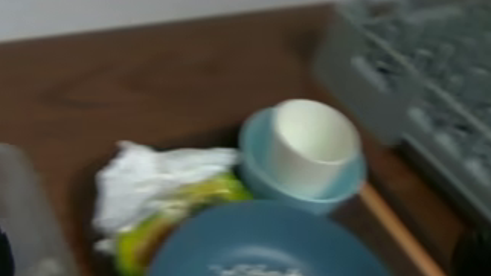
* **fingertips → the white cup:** 37.0 centimetres.
